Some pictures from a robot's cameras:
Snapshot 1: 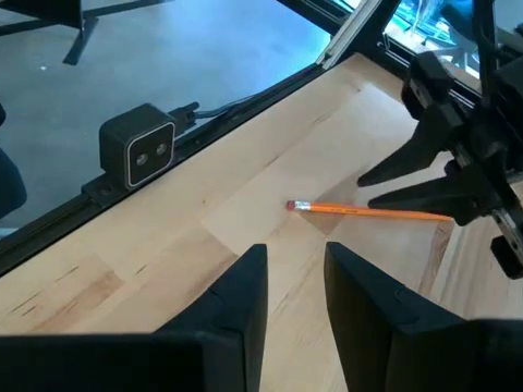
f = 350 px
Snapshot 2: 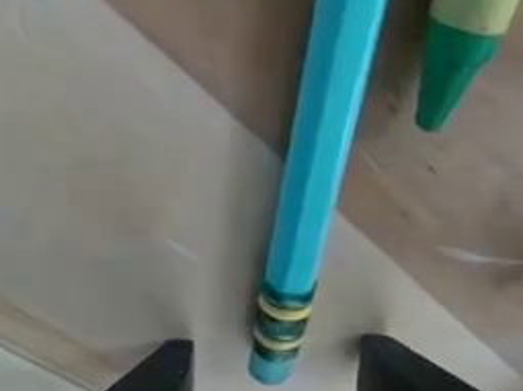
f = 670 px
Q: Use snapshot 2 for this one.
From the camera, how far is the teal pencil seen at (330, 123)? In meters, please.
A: 0.08 metres
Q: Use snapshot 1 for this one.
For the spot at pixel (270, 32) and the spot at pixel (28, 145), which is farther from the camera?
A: the spot at pixel (270, 32)
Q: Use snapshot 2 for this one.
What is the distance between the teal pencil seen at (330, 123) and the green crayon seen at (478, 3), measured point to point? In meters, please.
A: 0.02 metres
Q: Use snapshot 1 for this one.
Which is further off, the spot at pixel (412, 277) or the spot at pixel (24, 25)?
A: the spot at pixel (24, 25)
